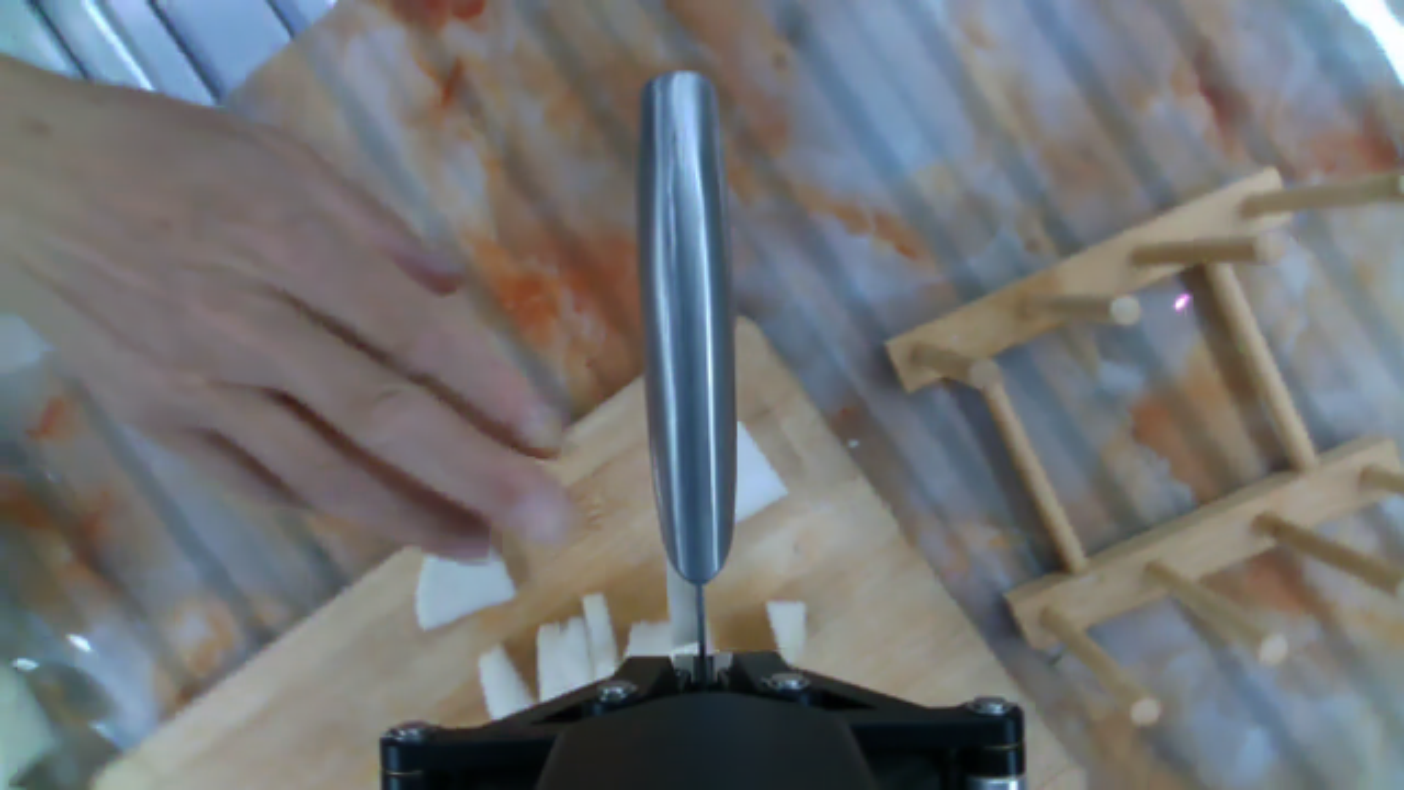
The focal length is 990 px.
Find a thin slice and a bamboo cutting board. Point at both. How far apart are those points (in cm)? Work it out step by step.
Thin slice: at (466, 589), depth ≈ 38.6 cm
Bamboo cutting board: at (358, 672), depth ≈ 39.8 cm
Gap in the image plane ≈ 5.8 cm
Depth gap = 39.8 - 38.6 = 1.2 cm
Straight-line distance = √(gap in the image plane² + depth gap²) = √(5.8² + 1.2²) = 5.9 cm
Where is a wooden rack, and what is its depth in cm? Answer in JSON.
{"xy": [1269, 516], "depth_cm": 37.5}
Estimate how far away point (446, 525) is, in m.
0.276
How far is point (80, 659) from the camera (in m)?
0.423
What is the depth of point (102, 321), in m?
0.246
